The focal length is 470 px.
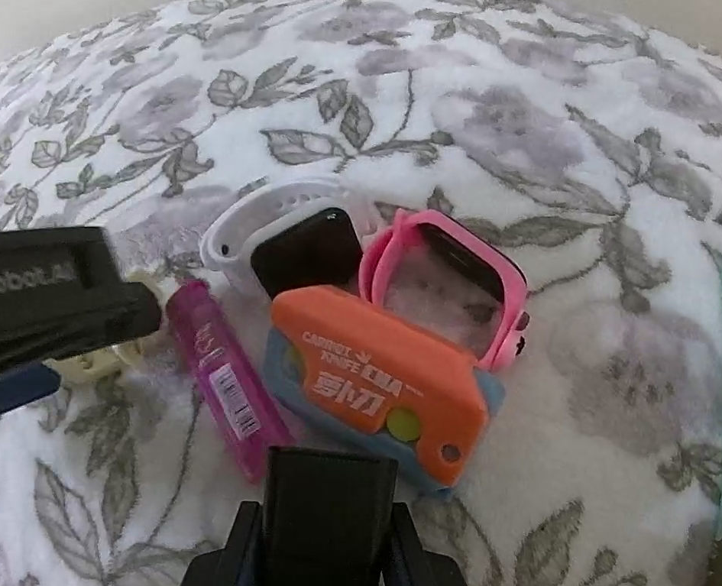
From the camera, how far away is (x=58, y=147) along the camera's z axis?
28.0 cm

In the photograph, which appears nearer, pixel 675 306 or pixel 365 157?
pixel 675 306

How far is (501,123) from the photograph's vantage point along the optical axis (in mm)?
212

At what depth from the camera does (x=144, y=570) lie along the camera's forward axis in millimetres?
126

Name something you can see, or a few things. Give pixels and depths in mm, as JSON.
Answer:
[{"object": "black charger", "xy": [322, 561], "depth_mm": 92}]

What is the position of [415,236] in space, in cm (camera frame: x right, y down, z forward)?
(2.0, -2.1, 17.1)

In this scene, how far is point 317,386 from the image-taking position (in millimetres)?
131

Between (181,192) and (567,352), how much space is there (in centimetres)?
18.5

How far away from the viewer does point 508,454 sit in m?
0.13

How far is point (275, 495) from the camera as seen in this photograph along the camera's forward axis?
3.82 inches

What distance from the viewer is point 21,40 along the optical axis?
1.651 feet

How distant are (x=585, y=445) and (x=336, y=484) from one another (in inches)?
3.36

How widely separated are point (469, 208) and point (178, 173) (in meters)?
0.15

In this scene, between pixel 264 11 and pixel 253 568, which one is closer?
pixel 253 568

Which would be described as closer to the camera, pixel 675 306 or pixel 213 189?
pixel 675 306

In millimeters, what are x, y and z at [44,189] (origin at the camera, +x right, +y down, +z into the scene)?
(-202, -79, 254)

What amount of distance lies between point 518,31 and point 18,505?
37.4cm

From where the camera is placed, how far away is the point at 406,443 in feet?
0.40
